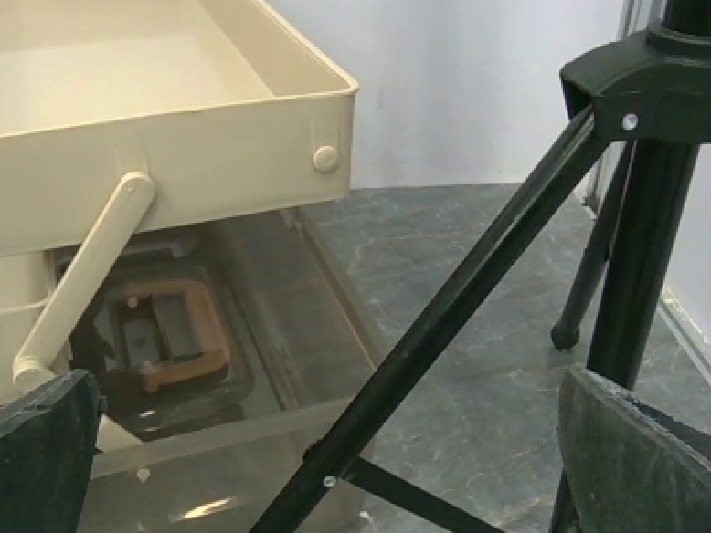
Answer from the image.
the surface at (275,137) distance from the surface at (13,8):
344 millimetres
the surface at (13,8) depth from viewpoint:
531 millimetres
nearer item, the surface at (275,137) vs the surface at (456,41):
the surface at (275,137)
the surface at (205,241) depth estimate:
644 millimetres
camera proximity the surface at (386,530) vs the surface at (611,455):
the surface at (611,455)
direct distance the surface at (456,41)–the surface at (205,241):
270 millimetres
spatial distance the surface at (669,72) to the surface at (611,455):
133 millimetres
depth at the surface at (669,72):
216 millimetres
